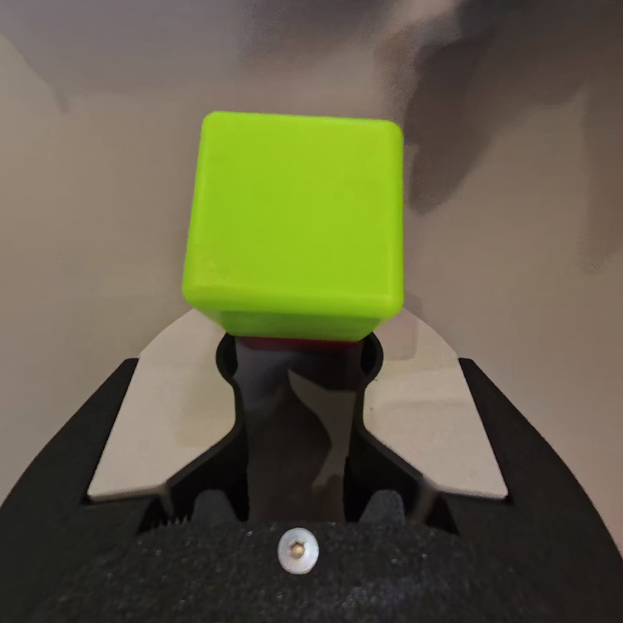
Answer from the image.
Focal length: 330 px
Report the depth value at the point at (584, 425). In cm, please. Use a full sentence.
The z-distance from the camera to the point at (584, 425) is 13.9 cm.
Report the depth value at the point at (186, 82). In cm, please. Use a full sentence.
The z-distance from the camera to the point at (186, 82) is 16.8 cm.
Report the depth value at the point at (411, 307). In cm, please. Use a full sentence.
The z-distance from the camera to the point at (411, 307) is 14.7 cm.
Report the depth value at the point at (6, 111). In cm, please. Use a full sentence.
The z-distance from the camera to the point at (6, 111) is 16.1 cm.
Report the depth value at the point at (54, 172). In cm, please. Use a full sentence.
The z-distance from the camera to the point at (54, 172) is 15.5 cm.
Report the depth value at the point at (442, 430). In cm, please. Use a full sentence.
The z-distance from the camera to the point at (442, 430) is 7.2 cm.
